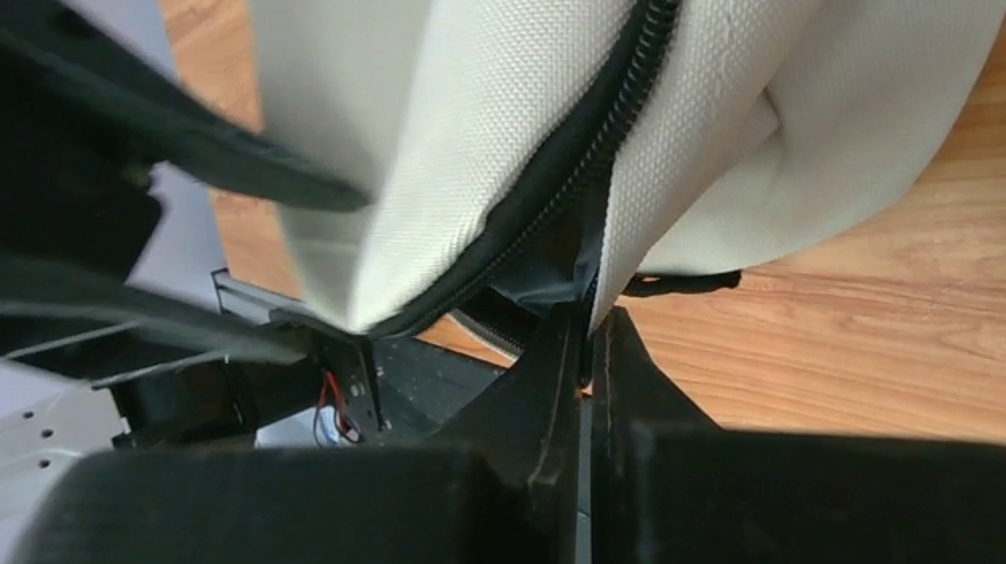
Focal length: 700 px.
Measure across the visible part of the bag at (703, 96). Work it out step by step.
Actual size: about 19.6 cm
Endpoints: (261, 96), (966, 96)
Size in the image = 966 - 261 = 705 px
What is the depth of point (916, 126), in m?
0.16
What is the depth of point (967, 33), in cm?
14.5
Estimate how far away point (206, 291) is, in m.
0.79
